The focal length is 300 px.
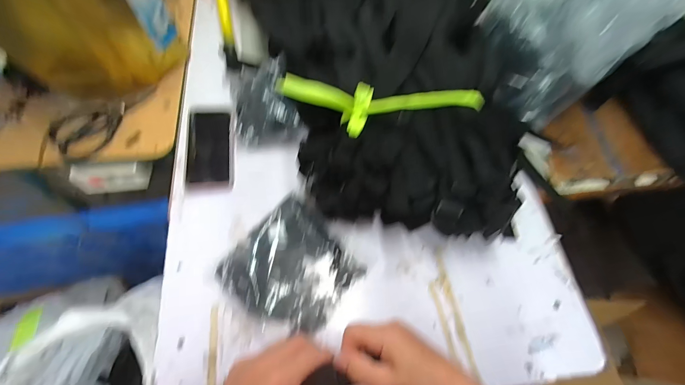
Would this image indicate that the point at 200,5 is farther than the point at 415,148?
Yes

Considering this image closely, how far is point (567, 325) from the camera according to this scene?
42.2 centimetres

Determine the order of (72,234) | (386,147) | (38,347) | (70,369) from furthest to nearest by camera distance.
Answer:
(72,234) > (70,369) > (38,347) > (386,147)

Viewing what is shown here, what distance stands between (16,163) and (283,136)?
448 mm

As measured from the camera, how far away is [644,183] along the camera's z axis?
50.9cm

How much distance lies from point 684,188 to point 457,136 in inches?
17.97

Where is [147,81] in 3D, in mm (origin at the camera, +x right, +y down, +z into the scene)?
(-365, -208, 558)

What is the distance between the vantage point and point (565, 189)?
0.50 metres

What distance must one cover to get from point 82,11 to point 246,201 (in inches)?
13.83

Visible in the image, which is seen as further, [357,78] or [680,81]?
[680,81]

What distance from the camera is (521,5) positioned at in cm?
47.5

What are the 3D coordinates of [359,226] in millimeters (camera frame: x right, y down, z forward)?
(27, 54, 477)

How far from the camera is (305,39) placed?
0.54 m

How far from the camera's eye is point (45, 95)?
545 mm

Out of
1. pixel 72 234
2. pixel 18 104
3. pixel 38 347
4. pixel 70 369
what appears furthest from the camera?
pixel 72 234

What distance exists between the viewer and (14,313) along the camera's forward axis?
85.8 cm

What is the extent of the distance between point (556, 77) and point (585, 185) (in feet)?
0.61

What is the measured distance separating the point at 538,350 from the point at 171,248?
54.7cm

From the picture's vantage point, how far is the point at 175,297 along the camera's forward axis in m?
0.42

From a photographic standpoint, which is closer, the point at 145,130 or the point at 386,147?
the point at 386,147

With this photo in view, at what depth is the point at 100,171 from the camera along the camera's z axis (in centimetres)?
52.3

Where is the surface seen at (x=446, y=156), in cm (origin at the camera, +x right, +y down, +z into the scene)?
(14.0, -4.8, 40.1)

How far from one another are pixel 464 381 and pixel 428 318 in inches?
6.33
